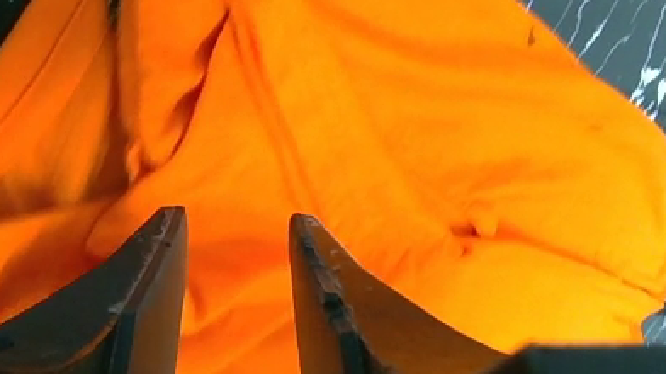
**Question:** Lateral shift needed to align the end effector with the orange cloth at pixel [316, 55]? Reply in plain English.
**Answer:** The off-center distance of the orange cloth at pixel [316, 55] from the gripper centerline is 0.023m right.

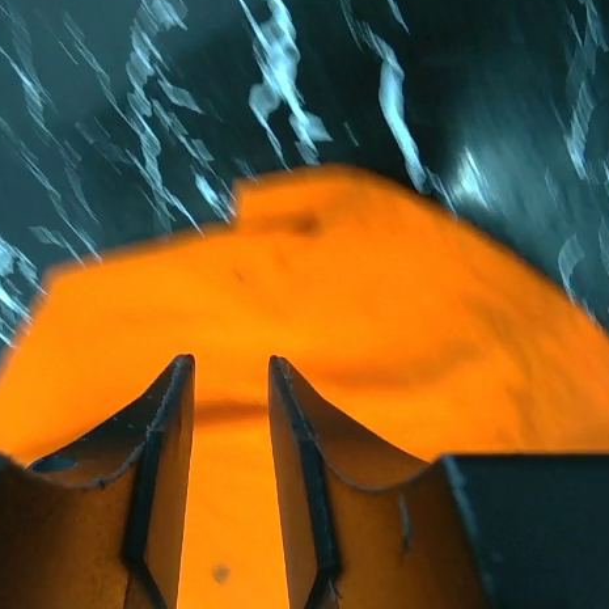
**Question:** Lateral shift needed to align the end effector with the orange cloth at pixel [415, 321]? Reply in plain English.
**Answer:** The off-center distance of the orange cloth at pixel [415, 321] from the gripper centerline is 0.085m right.

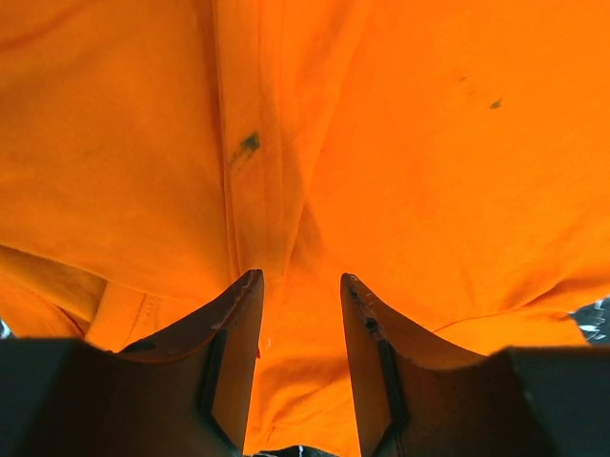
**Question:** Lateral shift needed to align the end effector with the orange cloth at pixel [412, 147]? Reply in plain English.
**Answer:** The off-center distance of the orange cloth at pixel [412, 147] from the gripper centerline is 0.045m right.

